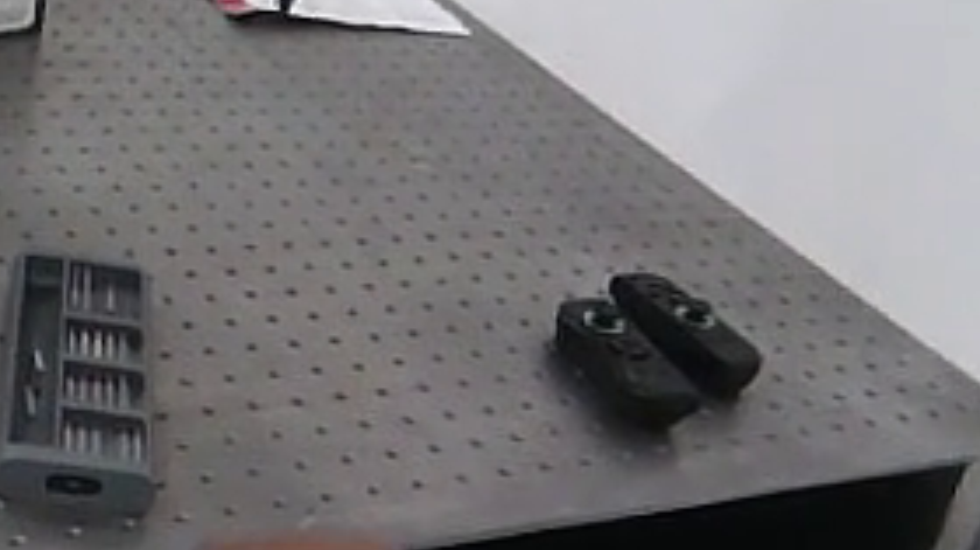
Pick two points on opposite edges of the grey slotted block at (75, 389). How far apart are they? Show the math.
Real span ≈ 6.3 cm
Endpoints: (5, 381), (151, 399)
Apparent span = sqrt((151 - 5)^2 + (399 - 381)^2) = 147 px
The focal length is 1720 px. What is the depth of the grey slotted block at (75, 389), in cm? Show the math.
Distance = focal length * real span / apparent span = 1720 * 6.3 / 147 = 73.7 cm
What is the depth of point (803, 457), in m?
0.87
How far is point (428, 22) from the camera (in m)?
1.27
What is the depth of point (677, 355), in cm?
89.5
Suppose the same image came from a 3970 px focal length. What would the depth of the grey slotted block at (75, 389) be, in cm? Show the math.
Distance = focal length * real span / apparent span = 3970 * 6.3 / 147 = 170.1 cm
